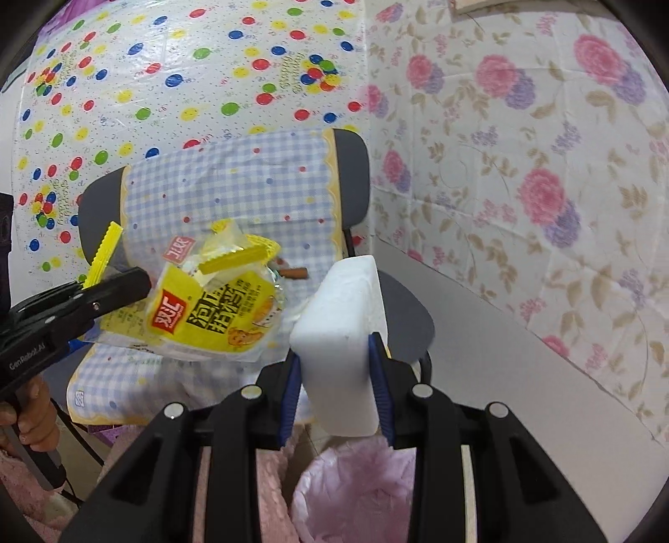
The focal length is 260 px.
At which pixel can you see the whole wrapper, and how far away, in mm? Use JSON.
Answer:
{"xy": [209, 309], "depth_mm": 154}

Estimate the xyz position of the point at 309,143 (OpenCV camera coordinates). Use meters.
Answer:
(-0.060, -0.339, 0.564)

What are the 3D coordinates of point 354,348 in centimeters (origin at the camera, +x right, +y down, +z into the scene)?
(0.8, 2.6, 10.0)

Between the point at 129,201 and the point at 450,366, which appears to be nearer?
the point at 129,201

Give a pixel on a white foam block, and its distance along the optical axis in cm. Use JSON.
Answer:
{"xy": [345, 334], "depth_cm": 9.9}

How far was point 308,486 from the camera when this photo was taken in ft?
1.066

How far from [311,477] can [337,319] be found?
38.8cm

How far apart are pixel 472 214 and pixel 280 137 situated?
0.496 meters

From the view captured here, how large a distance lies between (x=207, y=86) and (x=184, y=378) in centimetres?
74.3

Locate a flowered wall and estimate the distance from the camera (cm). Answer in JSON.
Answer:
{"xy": [523, 188], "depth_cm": 38.1}

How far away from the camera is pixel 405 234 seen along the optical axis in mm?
787

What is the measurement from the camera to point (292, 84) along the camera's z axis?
608 millimetres

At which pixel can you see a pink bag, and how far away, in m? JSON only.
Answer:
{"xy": [356, 493], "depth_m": 0.408}

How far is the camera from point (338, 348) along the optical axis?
3.95 inches

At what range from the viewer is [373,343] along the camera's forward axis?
4.14 inches

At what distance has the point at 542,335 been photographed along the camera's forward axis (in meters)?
0.397

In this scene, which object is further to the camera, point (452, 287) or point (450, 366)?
point (450, 366)

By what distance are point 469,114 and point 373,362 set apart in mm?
604

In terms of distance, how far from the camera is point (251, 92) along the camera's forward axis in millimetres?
574

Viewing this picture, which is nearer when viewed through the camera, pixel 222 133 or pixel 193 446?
pixel 193 446

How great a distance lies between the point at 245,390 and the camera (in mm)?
77
